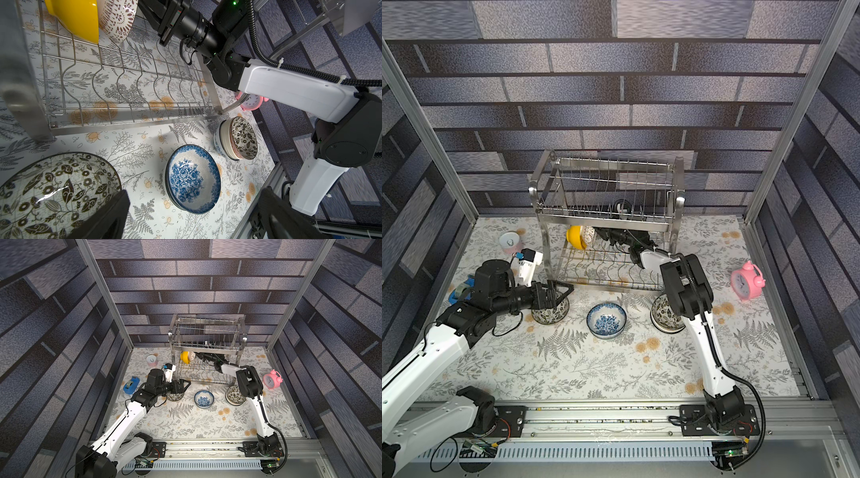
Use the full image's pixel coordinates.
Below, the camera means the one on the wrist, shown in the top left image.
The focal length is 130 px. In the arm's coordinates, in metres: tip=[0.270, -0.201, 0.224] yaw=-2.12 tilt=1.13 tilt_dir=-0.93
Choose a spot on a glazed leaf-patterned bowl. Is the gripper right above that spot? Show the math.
Glazed leaf-patterned bowl: at (51, 196)
Where the gripper would land: (121, 199)
Gap right in the picture ≈ -0.090 m
Gap up in the picture ≈ 0.002 m
Picture right, in the arm's axes = (cos(yaw), sin(yaw)) = (cos(-2.12), sin(-2.12)) = (-0.522, -0.853)
Picture up, in the arm's axes = (-sin(yaw), cos(yaw)) = (0.853, -0.522)
Move = gap right · picture right + gap up · picture up = -0.090 · (-0.522, -0.853) + 0.002 · (0.853, -0.522) = (0.049, 0.076) m
New position = tip + move = (0.270, -0.201) + (0.049, 0.076) = (0.319, -0.125) m
Length of the move = √(0.049² + 0.076²) = 0.090 m
Lined up (within 0.02 m)? 0.090 ≥ 0.02, so no
